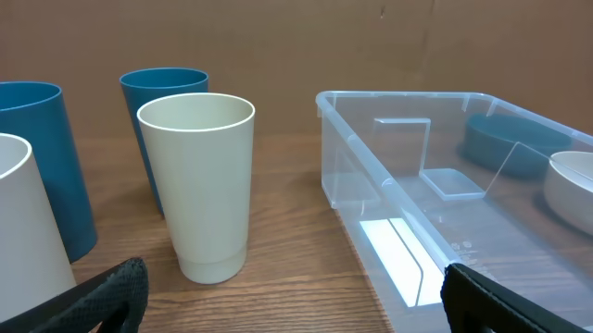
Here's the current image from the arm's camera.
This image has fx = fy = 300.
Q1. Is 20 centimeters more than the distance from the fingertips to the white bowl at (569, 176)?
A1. No

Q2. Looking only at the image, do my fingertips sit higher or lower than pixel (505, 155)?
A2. Lower

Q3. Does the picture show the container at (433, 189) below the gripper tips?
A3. No

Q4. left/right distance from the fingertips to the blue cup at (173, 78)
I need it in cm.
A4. 14.4 centimeters to the left

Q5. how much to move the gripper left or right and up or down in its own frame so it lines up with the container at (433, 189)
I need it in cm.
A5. 20.8 centimeters to the right, 16.0 centimeters down

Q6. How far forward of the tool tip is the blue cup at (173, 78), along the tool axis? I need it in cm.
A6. 28.7 centimeters

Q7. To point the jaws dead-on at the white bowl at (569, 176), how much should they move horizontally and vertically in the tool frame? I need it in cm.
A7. 30.7 centimeters to the right, 8.5 centimeters down

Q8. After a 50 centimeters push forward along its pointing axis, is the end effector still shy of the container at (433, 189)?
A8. No

